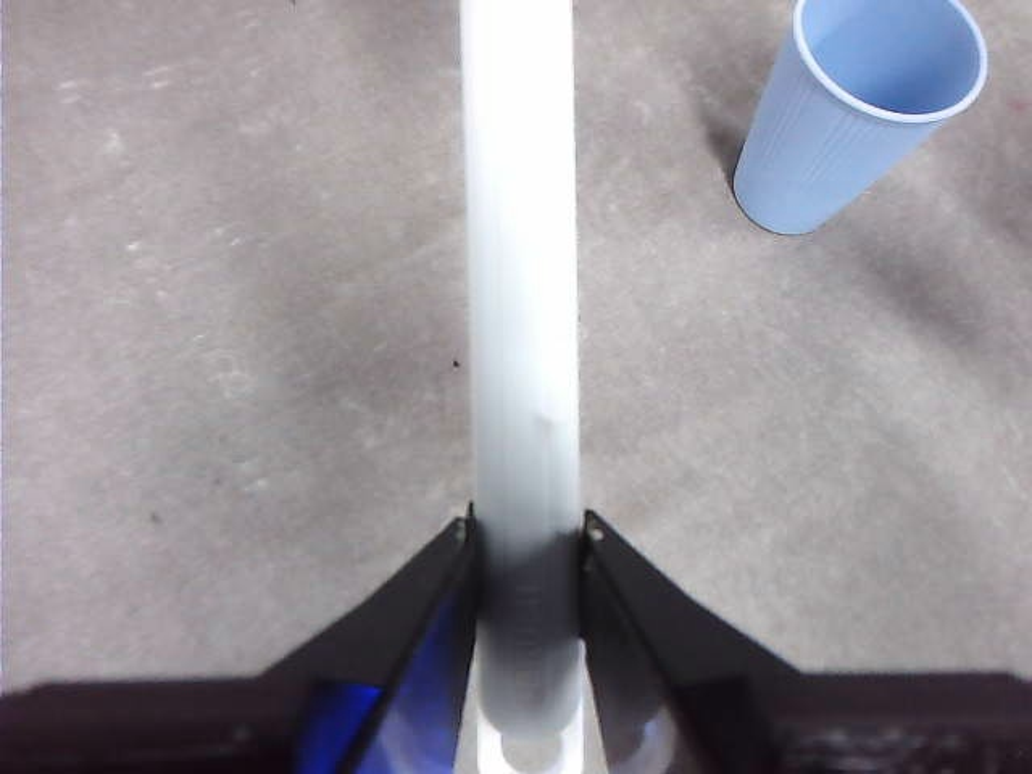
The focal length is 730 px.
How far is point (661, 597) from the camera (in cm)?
9.7
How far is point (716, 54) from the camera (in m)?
0.44
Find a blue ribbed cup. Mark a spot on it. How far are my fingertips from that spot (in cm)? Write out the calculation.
Where the fingertips would meet: pixel (527, 536), depth ≈ 13.3 cm
Blue ribbed cup: pixel (873, 73), depth ≈ 34.9 cm
Forward = object depth - fingertip depth = 34.9 - 13.3 = 21.6 cm
Right of the fingertips ≈ 16.4 cm
Down from the fingertips ≈ -17.6 cm
Straight-line distance = √(forward² + right² + down²) = √(21.6² + 16.4² + (-17.6)²) = 32.3 cm
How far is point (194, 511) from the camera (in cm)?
31.8
